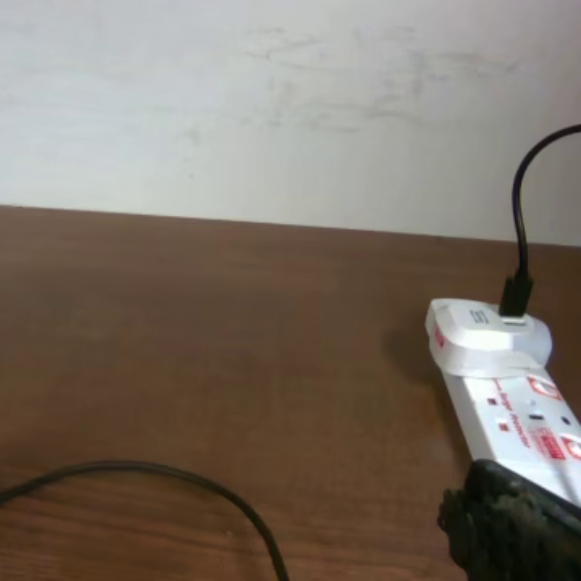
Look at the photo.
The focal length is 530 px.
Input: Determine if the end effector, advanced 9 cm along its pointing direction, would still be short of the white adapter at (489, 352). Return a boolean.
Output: True
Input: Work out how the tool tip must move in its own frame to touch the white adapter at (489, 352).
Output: 17.6 cm to the right, 10.6 cm down, 21.8 cm forward
